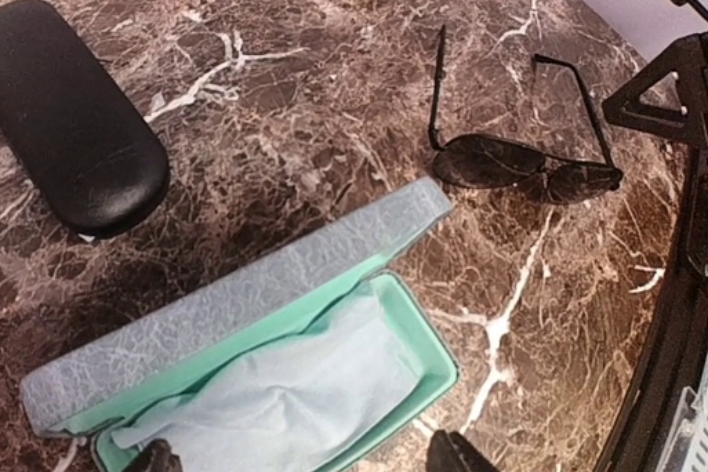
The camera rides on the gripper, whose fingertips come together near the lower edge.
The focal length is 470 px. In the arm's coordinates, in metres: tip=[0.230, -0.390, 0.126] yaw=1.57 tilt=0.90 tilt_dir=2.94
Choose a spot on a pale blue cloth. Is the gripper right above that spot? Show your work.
Pale blue cloth: at (290, 403)
Going straight down, the gripper lands at: (247, 444)
Gap right in the picture ≈ 0.019 m
Gap up in the picture ≈ 0.018 m
Picture right, in the arm's axes = (cos(yaw), sin(yaw)) = (cos(1.57), sin(1.57)) = (0.001, 1.000)
Picture up, in the arm's axes = (-sin(yaw), cos(yaw)) = (-1.000, 0.001)
Move = gap right × picture right + gap up × picture up = 0.019 × (0.001, 1.000) + 0.018 × (-1.000, 0.001) = (-0.018, 0.019) m
New position = tip + move = (0.230, -0.390) + (-0.018, 0.019) = (0.212, -0.371) m
Distance to move = √((-0.018)² + 0.019²) = 0.026 m
Lined up (within 0.02 m)? 0.026 ≥ 0.02, so no
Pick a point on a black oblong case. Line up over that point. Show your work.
Black oblong case: at (82, 141)
Going straight down, the gripper lands at: (247, 444)
Gap right in the picture ≈ -0.083 m
Gap up in the picture ≈ 0.125 m
Picture right, in the arm's axes = (cos(yaw), sin(yaw)) = (cos(1.57), sin(1.57)) = (0.001, 1.000)
Picture up, in the arm's axes = (-sin(yaw), cos(yaw)) = (-1.000, 0.001)
Move = gap right × picture right + gap up × picture up = -0.083 × (0.001, 1.000) + 0.125 × (-1.000, 0.001) = (-0.125, -0.083) m
New position = tip + move = (0.230, -0.390) + (-0.125, -0.083) = (0.105, -0.473) m
Distance to move = √((-0.125)² + (-0.083)²) = 0.150 m
Lined up before the move (within 0.02 m)? 0.150 ≥ 0.02, so no
